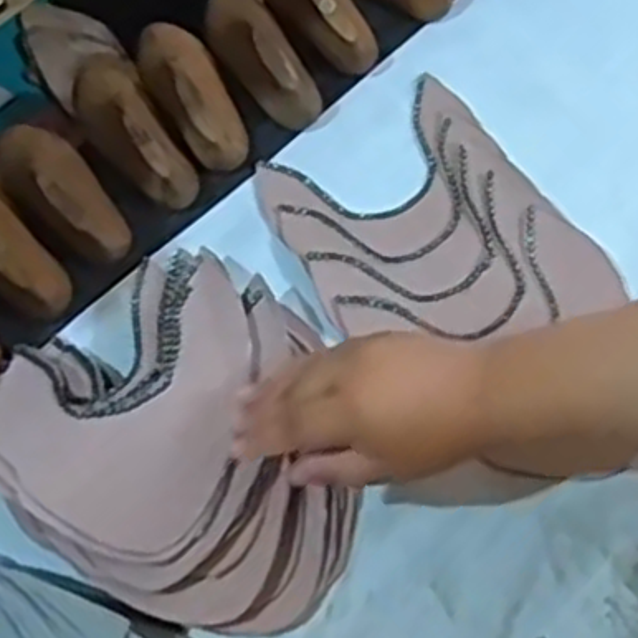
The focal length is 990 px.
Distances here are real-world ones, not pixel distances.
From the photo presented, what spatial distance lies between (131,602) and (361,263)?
0.834 feet

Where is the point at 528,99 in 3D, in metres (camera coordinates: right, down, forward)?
(0.154, -0.162, 0.712)

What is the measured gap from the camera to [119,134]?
2.362ft

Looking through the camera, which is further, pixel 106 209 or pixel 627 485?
pixel 106 209

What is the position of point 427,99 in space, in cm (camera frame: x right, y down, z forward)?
(8.0, -16.4, 72.6)

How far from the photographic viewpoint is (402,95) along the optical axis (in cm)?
73.5

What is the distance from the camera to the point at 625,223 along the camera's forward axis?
2.191 feet

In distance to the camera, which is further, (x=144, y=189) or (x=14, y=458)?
(x=144, y=189)

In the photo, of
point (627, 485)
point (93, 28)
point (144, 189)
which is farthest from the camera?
point (93, 28)

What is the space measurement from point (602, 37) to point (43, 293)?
44.0 centimetres

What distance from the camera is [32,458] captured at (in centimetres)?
64.0

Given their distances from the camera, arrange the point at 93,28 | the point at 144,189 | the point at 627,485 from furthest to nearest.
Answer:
the point at 93,28 > the point at 144,189 > the point at 627,485

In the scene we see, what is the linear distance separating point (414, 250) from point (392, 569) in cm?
21.0

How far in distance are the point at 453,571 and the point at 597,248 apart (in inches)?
9.11

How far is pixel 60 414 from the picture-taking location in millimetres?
647

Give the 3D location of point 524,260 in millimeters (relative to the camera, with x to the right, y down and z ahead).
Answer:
(142, -40, 674)

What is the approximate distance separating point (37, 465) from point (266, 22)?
340 mm

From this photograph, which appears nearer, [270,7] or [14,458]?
[14,458]

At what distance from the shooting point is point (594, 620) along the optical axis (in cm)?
60.8

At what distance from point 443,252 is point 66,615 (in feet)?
1.048

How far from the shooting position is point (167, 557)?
0.630 metres

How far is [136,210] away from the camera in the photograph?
74.6 cm

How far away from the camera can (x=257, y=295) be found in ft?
2.180
